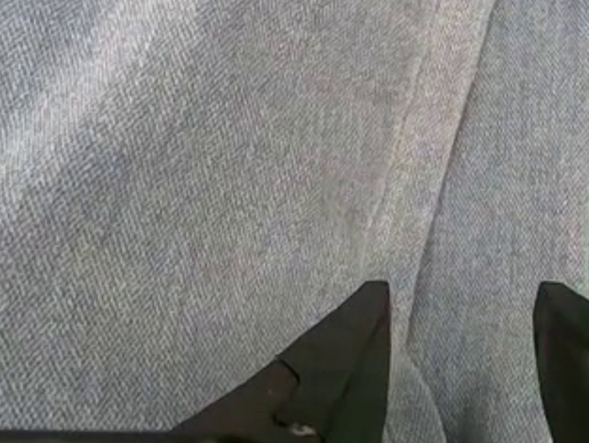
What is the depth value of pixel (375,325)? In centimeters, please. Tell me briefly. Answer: Pixel (375,325) appears at a camera distance of 8.4 cm.
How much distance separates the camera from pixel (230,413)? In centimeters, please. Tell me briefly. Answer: The distance between the lens and pixel (230,413) is 6.3 cm.
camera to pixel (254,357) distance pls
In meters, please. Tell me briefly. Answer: Pixel (254,357) is at a depth of 0.128 m.
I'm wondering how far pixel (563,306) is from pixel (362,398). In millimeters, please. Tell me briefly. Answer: The direct distance between pixel (362,398) and pixel (563,306) works out to 34 mm.
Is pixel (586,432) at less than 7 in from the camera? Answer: Yes
